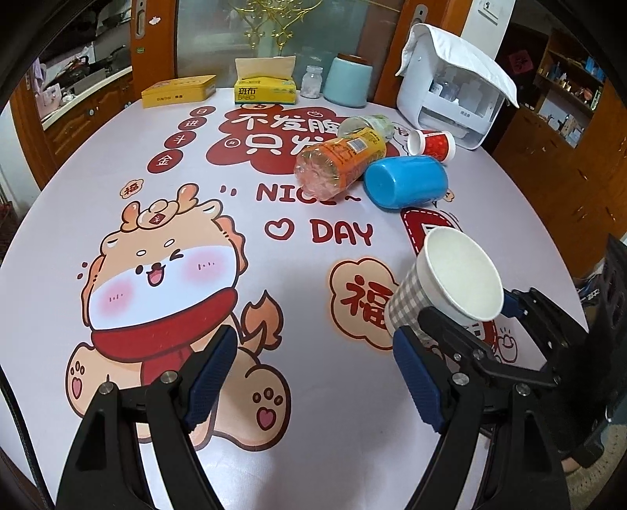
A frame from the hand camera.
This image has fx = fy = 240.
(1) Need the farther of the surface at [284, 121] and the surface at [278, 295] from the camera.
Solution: surface at [284, 121]
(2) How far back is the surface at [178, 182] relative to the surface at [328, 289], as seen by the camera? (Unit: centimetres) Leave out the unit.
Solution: 4.6
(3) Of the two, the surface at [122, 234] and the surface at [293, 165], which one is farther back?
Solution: surface at [293, 165]
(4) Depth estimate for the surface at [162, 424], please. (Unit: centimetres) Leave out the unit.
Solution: 4.8
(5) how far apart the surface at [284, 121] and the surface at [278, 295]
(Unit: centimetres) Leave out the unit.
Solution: 34.9
